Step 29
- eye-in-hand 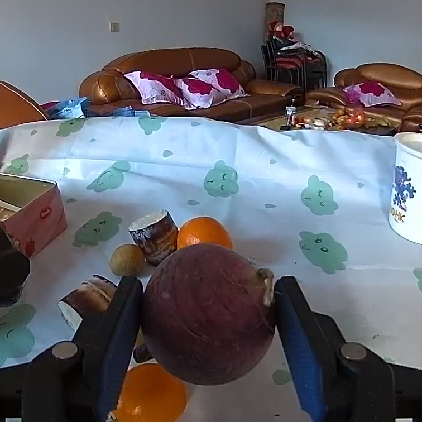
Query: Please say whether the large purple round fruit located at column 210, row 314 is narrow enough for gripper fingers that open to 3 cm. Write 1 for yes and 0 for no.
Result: 0
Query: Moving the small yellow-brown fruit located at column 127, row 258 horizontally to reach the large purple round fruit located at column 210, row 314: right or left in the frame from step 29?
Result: right
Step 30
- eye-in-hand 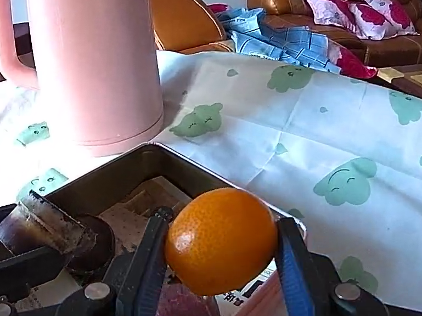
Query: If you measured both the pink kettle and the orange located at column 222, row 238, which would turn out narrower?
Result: the orange
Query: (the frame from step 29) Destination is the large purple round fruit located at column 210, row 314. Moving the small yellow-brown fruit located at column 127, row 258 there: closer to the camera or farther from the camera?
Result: closer
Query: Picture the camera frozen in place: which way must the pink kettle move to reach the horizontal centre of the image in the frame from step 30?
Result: right
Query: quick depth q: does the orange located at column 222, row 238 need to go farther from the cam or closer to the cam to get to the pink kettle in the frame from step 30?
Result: farther
